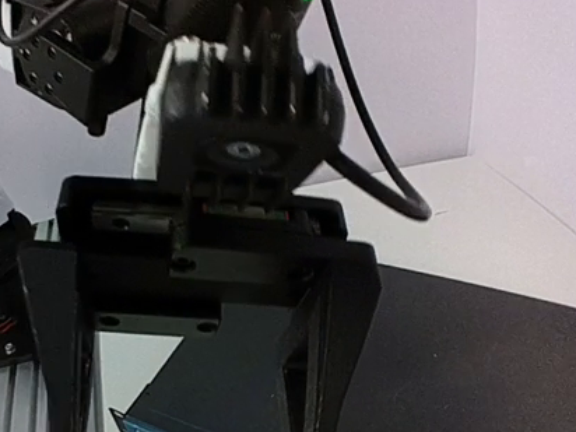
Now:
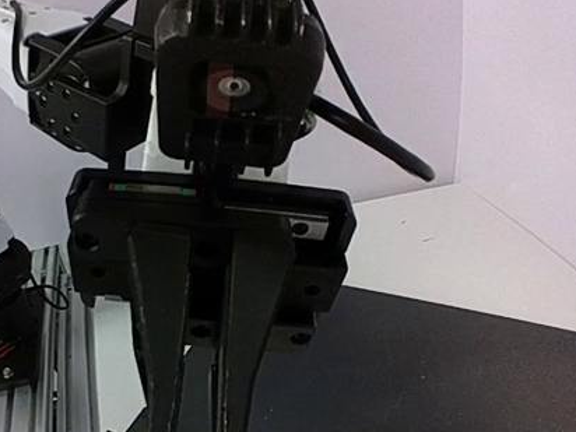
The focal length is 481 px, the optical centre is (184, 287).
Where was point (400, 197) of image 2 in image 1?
[412, 169]
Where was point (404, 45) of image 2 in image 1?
[417, 13]
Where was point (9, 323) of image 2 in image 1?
[11, 298]
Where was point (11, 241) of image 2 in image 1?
[11, 213]
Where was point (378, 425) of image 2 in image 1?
[388, 405]
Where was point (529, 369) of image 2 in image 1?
[543, 350]
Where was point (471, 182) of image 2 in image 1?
[485, 155]
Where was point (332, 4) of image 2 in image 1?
out of view
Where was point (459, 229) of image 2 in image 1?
[472, 203]
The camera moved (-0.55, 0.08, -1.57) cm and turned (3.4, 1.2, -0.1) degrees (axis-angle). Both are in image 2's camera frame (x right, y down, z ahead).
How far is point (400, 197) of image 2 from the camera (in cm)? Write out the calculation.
Same point in image 1: (412, 169)
Lens distortion: too large to triangulate
Estimated depth ≈ 79.4 cm
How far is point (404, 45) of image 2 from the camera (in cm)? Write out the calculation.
Same point in image 1: (417, 13)
Lens distortion: too large to triangulate
Estimated depth ≈ 67.2 cm
